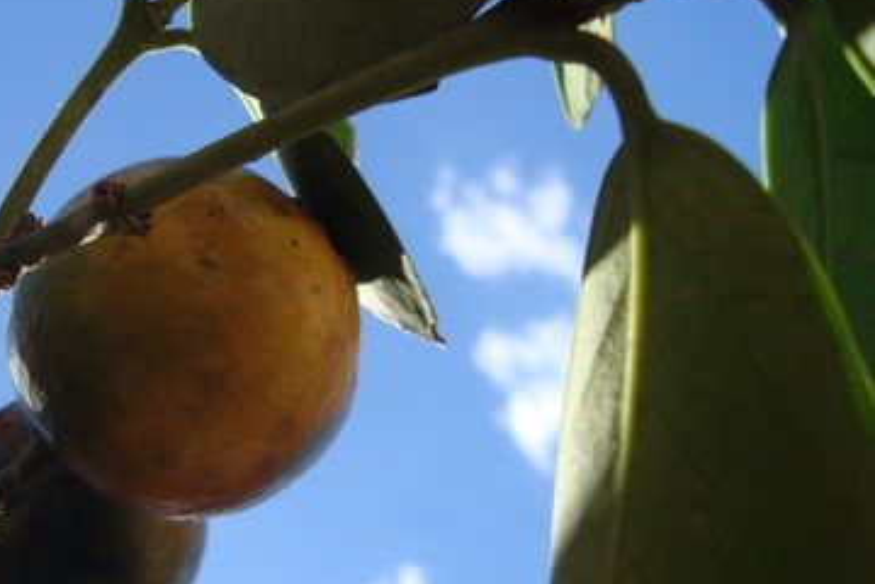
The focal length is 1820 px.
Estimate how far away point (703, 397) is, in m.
0.128
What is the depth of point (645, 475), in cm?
12.9
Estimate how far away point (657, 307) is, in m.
0.132
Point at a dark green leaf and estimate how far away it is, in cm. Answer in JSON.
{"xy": [360, 232], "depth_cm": 16.8}
